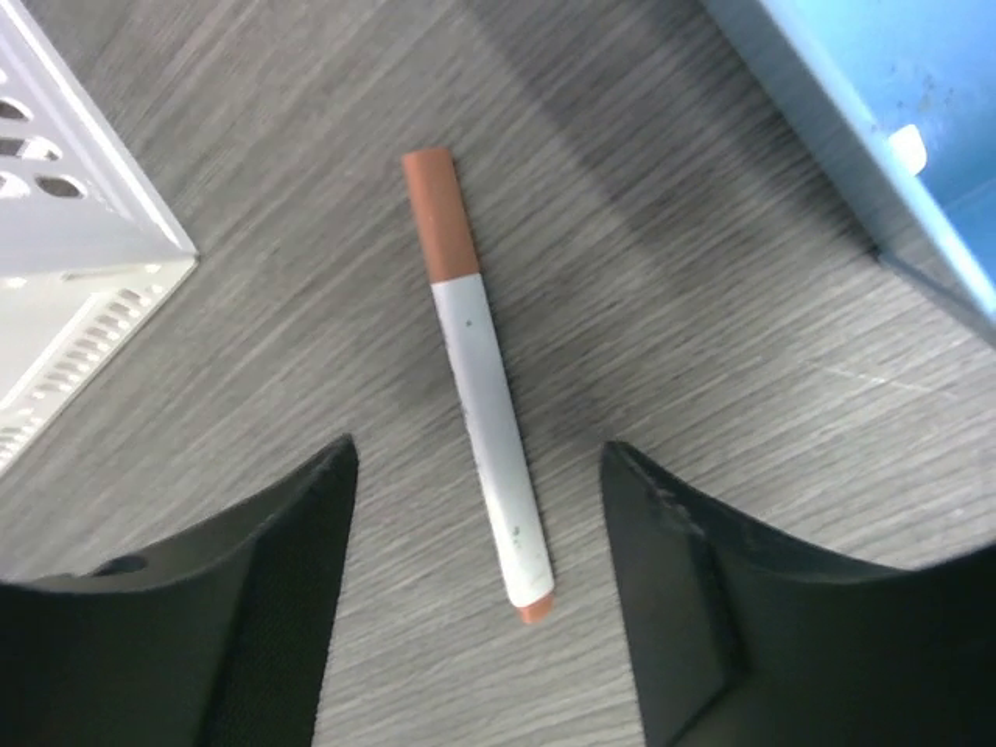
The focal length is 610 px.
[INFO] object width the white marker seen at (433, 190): 12 mm.
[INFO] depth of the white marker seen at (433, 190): 143 mm.
